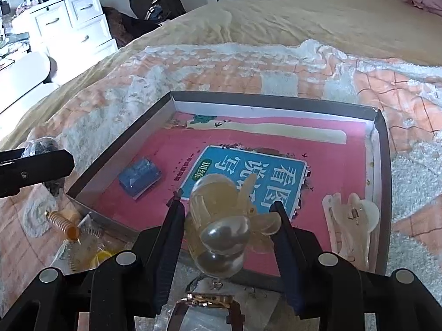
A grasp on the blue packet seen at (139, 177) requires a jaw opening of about 0.044m.
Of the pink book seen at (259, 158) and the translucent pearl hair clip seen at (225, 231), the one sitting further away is the pink book.
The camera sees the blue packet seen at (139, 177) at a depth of 0.272m.
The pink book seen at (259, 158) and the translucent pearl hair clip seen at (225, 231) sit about 0.213m from each other.
